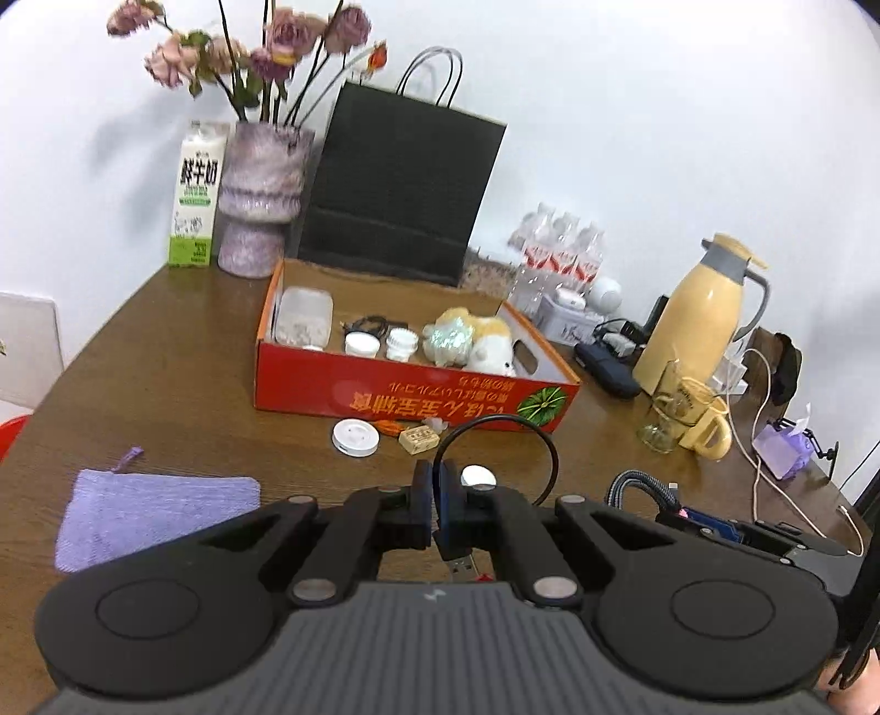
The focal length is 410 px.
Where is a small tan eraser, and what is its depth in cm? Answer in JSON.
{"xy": [417, 440], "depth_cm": 36.4}
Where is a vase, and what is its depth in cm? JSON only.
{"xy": [267, 157], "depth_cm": 48.6}
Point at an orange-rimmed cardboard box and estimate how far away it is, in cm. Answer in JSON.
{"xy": [331, 383], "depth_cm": 34.5}
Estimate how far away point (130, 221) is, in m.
0.573
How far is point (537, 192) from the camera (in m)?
0.710
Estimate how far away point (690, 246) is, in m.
0.833
